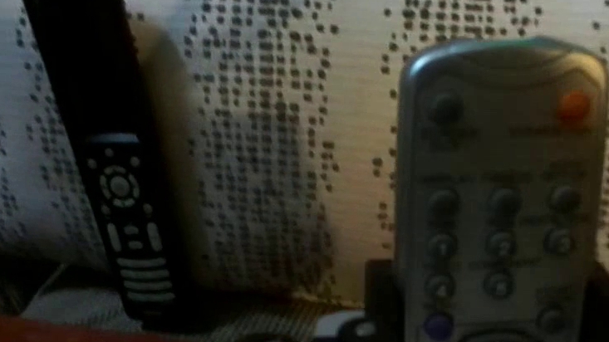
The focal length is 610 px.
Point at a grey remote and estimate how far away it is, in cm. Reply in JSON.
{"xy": [501, 131], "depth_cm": 13.6}
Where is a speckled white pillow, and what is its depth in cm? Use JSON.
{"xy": [291, 8], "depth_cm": 35.8}
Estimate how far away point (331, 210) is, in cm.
38.4
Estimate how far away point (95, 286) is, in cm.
48.6
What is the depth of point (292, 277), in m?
0.423
